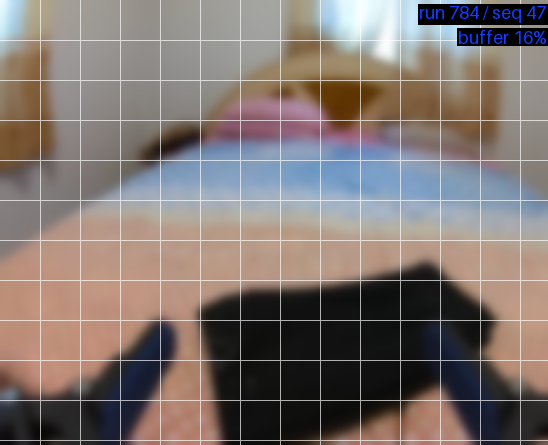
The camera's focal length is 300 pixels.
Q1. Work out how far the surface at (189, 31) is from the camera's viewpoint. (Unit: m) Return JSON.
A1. {"estimate_m": 1.82}

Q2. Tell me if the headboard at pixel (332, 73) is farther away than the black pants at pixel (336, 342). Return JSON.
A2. {"estimate": true}

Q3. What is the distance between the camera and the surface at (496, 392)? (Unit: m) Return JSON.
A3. {"estimate_m": 0.05}

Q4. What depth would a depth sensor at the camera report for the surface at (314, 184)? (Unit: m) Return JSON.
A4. {"estimate_m": 0.80}

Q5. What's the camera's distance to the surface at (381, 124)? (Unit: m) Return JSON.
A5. {"estimate_m": 1.80}

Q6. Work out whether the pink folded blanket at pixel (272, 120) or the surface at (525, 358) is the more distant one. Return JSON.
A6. {"estimate": "pink folded blanket at pixel (272, 120)"}

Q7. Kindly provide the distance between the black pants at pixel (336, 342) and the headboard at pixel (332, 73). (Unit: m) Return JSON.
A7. {"estimate_m": 1.85}

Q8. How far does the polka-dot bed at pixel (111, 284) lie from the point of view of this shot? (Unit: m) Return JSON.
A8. {"estimate_m": 0.40}

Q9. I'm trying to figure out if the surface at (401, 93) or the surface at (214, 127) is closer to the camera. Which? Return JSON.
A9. {"estimate": "surface at (401, 93)"}

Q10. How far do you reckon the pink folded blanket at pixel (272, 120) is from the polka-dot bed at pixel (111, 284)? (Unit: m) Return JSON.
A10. {"estimate_m": 1.32}

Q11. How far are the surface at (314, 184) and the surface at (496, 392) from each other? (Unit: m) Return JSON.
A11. {"estimate_m": 0.77}

